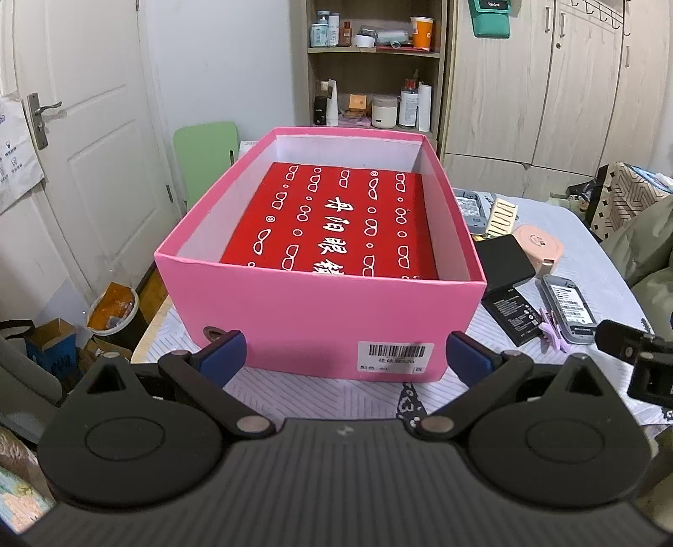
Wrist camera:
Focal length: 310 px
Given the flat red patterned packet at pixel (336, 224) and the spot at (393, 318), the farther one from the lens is the flat red patterned packet at pixel (336, 224).
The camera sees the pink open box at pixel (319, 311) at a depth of 187mm.
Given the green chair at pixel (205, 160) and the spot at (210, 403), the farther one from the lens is the green chair at pixel (205, 160).
